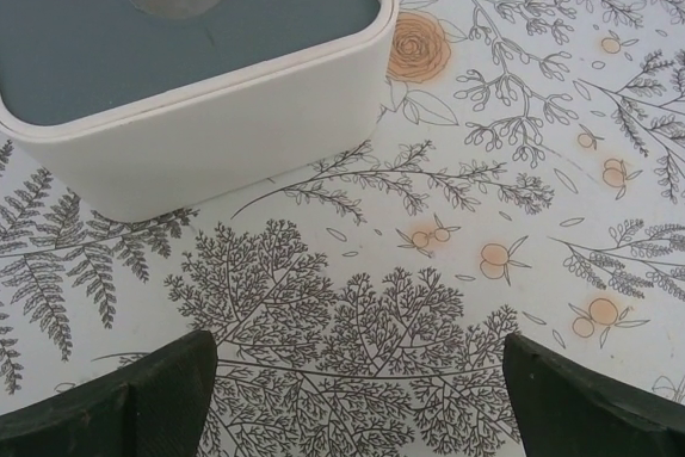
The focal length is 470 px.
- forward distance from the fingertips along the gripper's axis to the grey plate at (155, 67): 5.1 cm
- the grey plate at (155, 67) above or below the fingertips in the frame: above
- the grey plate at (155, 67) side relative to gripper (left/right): left
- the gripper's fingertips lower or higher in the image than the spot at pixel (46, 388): higher
